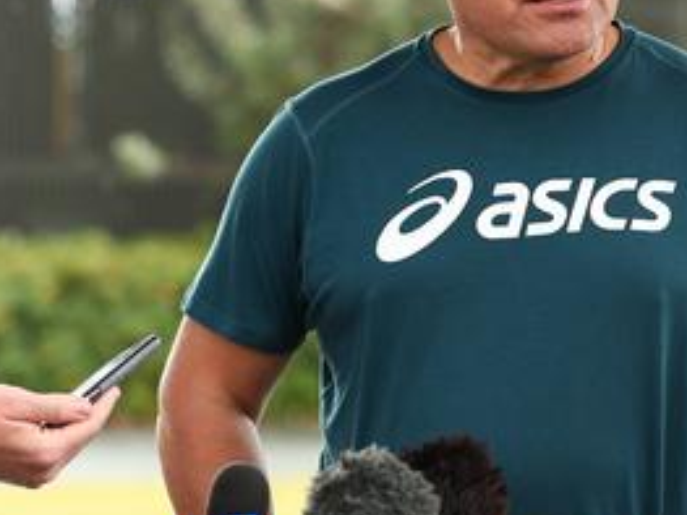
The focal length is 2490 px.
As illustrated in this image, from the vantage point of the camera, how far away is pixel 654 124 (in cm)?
218

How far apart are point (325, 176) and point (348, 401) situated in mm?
201

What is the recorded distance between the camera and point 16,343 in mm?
10239

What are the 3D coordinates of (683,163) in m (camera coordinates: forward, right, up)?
(2.16, 0.30, 0.08)

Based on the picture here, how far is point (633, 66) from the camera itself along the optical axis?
7.28 ft

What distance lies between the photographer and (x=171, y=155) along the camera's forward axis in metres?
16.3

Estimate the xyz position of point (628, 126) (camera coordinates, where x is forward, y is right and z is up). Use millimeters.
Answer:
(2176, 250, 115)

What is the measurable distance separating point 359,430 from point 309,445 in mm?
7332

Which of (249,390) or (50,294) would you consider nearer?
(249,390)

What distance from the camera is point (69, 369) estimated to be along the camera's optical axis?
10197 millimetres

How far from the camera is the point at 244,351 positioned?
7.51ft

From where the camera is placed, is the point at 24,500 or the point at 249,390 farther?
the point at 24,500

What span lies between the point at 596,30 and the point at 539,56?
0.18 feet

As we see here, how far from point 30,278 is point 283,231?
8392mm

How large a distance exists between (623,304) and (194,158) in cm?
1439

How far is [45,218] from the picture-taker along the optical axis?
50.3ft

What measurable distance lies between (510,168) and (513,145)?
0.07 feet

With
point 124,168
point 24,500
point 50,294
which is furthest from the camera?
point 124,168

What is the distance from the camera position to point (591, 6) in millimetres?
2129

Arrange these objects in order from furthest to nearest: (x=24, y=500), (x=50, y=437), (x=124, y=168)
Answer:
(x=124, y=168)
(x=24, y=500)
(x=50, y=437)

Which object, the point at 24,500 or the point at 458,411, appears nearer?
the point at 458,411

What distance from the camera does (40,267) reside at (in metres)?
10.9

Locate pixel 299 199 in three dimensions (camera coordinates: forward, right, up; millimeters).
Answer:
(2254, -40, 52)
